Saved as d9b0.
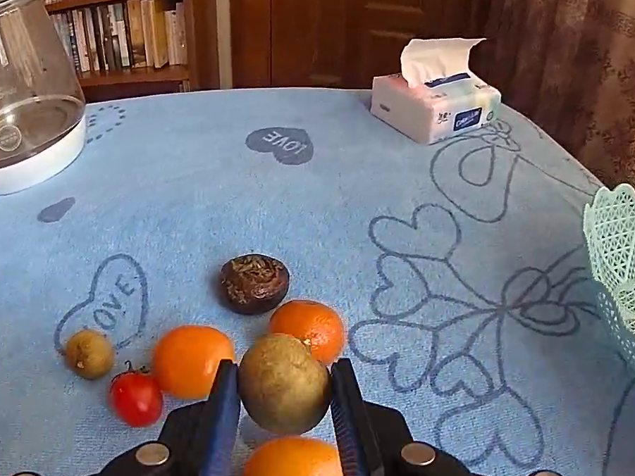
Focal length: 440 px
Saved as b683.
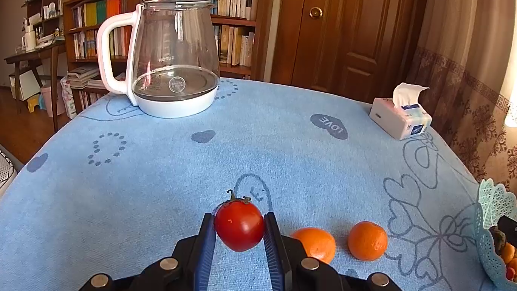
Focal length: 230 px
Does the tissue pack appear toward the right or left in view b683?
Right
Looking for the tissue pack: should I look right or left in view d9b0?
Right
